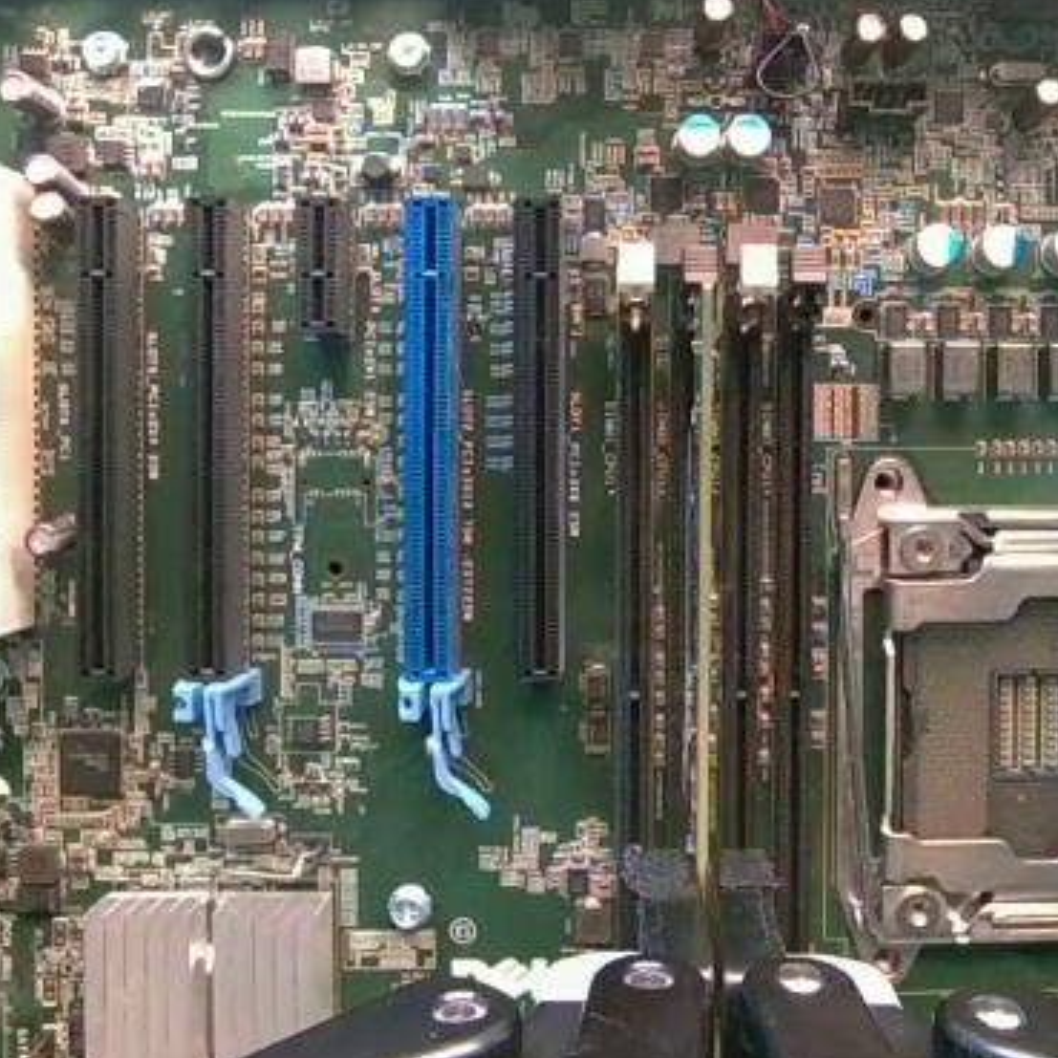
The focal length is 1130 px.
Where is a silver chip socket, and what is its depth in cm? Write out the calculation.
Position in the image: (1027, 718)
Edge pixels: (1036, 942), (1045, 506)
Size in the image = sqrt((1045 - 1036)**2 + (942 - 506)**2) = 436 px
Real size ~ 8.5 cm
Depth = focal length * real size / size in the image = 1130 * 8.5 / 436 = 22.0 cm
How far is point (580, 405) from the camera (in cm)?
22.2
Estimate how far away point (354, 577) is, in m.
0.221
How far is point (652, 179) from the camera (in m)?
0.222
